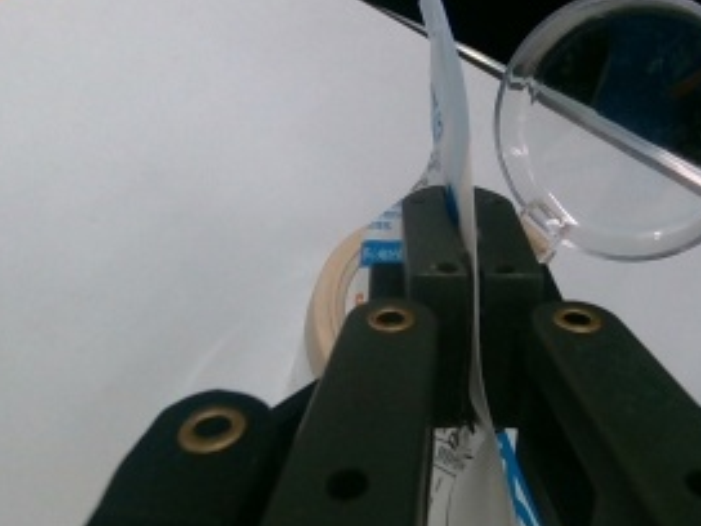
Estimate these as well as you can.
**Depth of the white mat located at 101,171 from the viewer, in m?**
0.29 metres

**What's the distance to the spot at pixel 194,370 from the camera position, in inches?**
10 inches

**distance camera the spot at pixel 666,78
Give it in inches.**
6 inches

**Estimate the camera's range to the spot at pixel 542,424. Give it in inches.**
3 inches

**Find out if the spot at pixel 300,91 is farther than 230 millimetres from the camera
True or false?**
true

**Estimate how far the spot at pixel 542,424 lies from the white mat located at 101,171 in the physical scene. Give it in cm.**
27 centimetres

